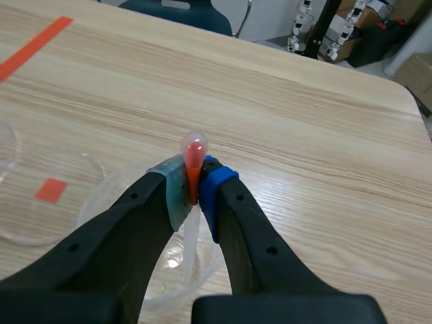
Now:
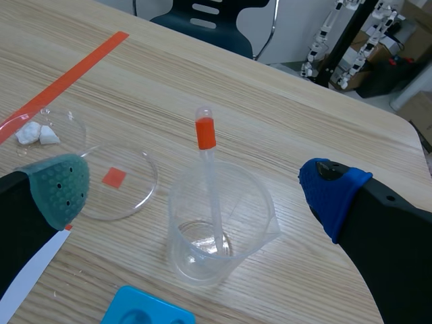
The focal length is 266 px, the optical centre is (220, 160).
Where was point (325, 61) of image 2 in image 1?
[312, 33]
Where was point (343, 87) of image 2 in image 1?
[333, 58]
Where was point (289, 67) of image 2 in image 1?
[275, 43]
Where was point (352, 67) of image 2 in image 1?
[341, 35]
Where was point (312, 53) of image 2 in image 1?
[297, 25]
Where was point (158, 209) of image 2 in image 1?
hidden
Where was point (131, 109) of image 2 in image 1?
[75, 105]
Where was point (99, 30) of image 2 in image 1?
[37, 16]
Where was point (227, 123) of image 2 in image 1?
[191, 110]
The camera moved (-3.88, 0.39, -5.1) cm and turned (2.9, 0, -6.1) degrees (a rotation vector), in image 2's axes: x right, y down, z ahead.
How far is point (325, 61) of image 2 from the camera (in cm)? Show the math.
In image 1: (312, 33)
Lens distortion: small
Without the rotation = (312, 33) rotated by (-2.9, 0, 6.1) degrees = (322, 59)
Parallax in x = 322 − 325 = -3 px, too small to triangulate
Depth by eye ≈ 163.0 cm
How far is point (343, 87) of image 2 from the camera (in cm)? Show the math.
In image 1: (333, 58)
Lens distortion: small
Without the rotation = (333, 58) rotated by (-2.9, 0, 6.1) degrees = (340, 85)
Parallax in x = 340 − 343 = -3 px, too small to triangulate
Depth by eye ≈ 172.6 cm
